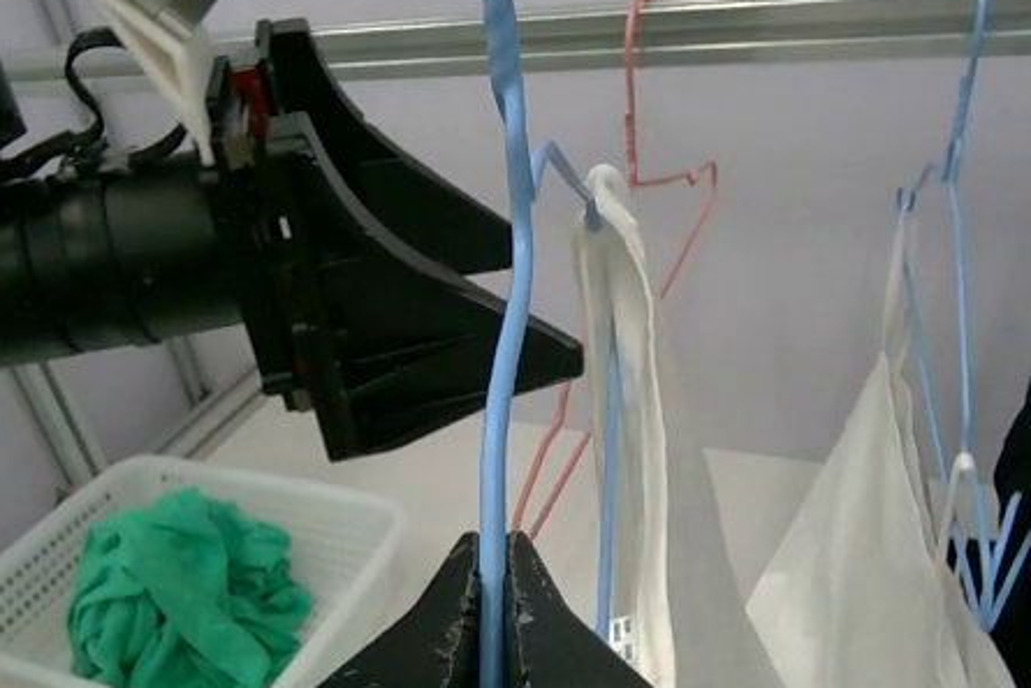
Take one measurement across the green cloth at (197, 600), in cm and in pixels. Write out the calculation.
True span ≈ 19.2 cm
Edges: (80, 566), (296, 630)
Span in the image = √((296 - 80)² + (630 - 566)²) = 225 px
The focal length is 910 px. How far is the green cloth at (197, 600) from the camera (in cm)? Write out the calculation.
Distance = focal length · true span / span in the image = 910 · 19.2 / 225 = 77.7 cm
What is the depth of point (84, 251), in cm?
25.8
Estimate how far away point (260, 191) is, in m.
0.230
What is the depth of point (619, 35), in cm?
47.7
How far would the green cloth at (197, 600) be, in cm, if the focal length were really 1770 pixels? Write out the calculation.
Distance = focal length · true span / span in the image = 1770 · 19.2 / 225 = 151.0 cm
